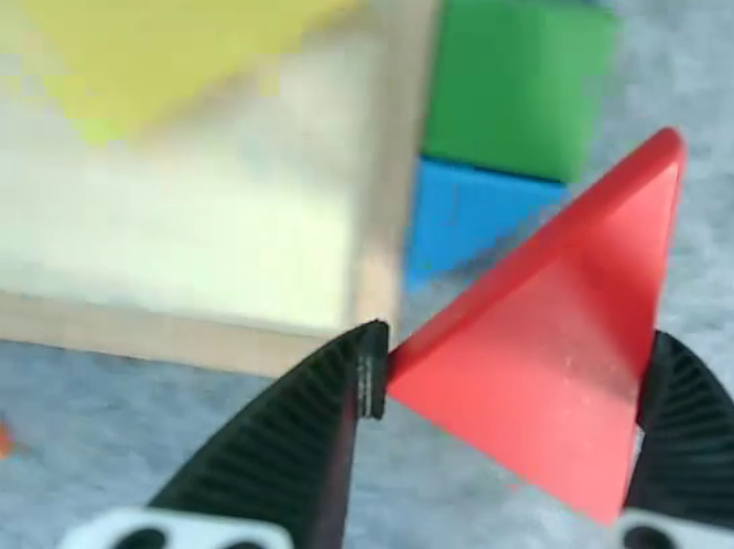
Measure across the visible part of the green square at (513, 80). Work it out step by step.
Real size ≈ 3.5 cm
Edge pixels: (435, 65), (601, 98)
Apparent size = sqrt((601 - 435)^2 + (98 - 65)^2) = 169 px
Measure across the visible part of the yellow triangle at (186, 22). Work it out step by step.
Real size ≈ 5.8 cm
Edge pixels: (31, 22), (323, 22)
Apparent size = 323 - 31 = 292 px
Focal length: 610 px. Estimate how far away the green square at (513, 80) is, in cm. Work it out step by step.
Distance = focal length * real size / apparent size = 610 * 3.5 / 169 = 12.6 cm
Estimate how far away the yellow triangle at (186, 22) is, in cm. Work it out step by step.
Distance = focal length * real size / apparent size = 610 * 5.8 / 292 = 12.1 cm
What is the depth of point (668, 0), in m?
0.125
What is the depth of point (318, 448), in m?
0.089
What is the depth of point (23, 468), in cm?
19.0
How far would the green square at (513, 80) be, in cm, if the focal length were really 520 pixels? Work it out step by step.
Distance = focal length * real size / apparent size = 520 * 3.5 / 169 = 10.8 cm
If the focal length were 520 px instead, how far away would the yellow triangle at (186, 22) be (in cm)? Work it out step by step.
Distance = focal length * real size / apparent size = 520 * 5.8 / 292 = 10.3 cm
